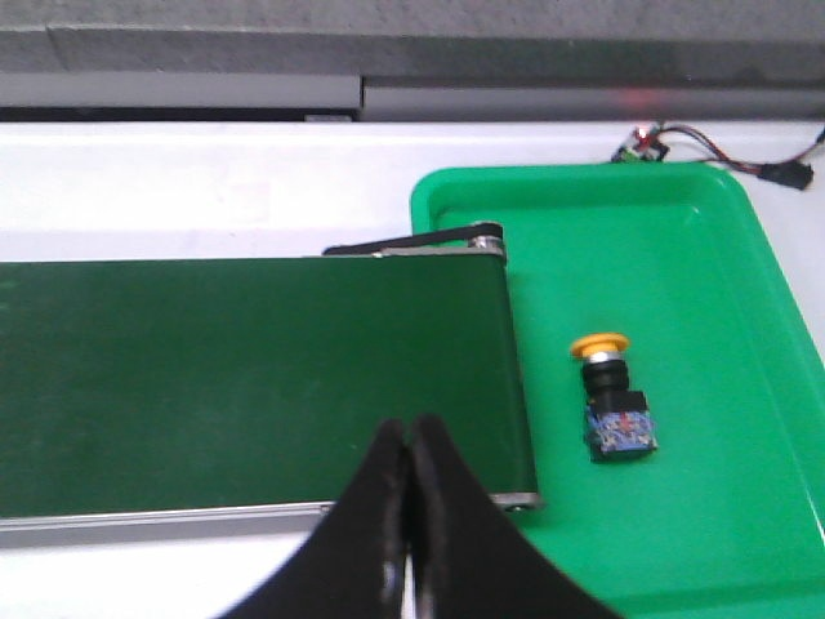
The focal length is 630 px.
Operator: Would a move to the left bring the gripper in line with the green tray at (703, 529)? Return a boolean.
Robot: false
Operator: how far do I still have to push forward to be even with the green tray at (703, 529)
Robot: 21 centimetres forward.
